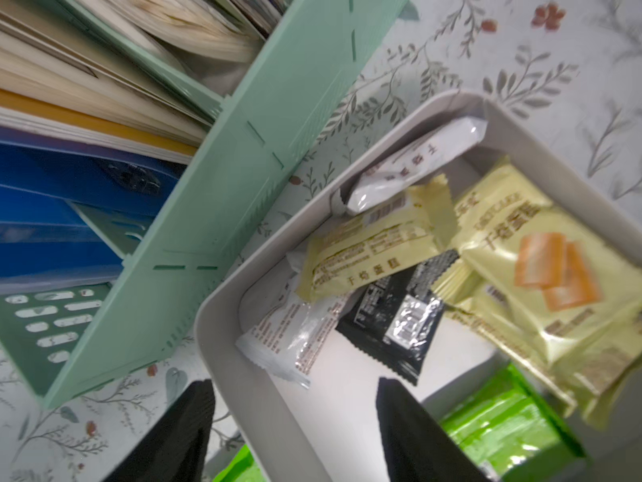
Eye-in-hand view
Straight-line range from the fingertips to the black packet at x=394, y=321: nine centimetres.
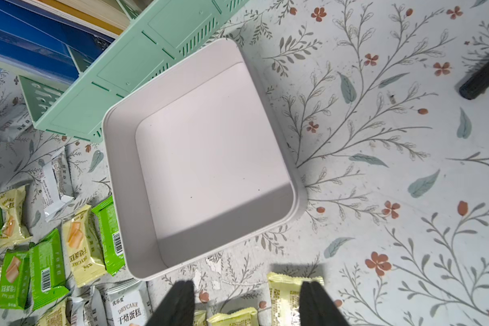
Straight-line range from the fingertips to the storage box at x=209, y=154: twenty-four centimetres.
